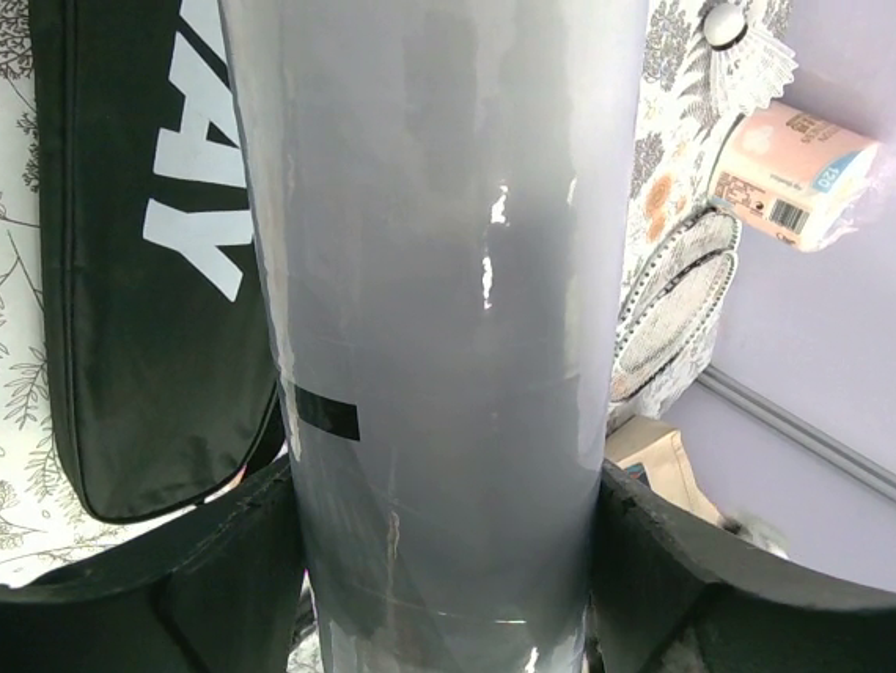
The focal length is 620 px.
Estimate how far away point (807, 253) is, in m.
0.712
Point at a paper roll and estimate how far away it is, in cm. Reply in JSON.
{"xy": [788, 158], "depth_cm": 54.4}
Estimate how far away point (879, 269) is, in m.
0.653
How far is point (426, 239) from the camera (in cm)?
7.8
